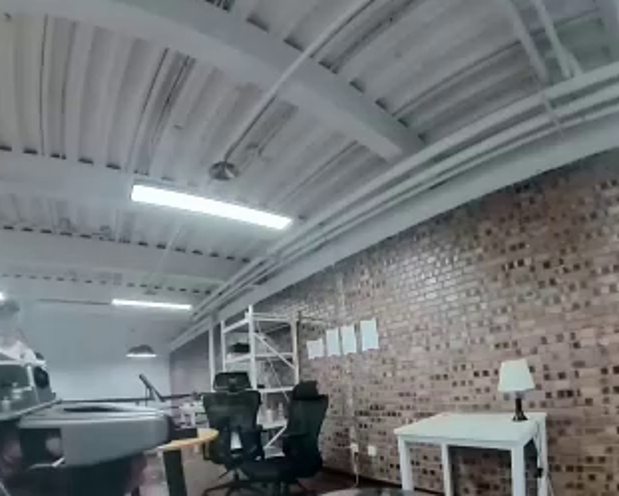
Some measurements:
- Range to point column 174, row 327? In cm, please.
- Approximately 562 cm
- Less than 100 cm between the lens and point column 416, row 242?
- Nope
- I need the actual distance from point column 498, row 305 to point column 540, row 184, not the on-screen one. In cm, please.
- Approximately 87 cm
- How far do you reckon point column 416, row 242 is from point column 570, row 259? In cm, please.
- Approximately 120 cm
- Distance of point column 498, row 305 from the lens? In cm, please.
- Approximately 167 cm
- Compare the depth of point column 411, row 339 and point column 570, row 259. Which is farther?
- Point column 411, row 339
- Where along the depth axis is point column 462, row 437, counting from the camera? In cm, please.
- Approximately 112 cm
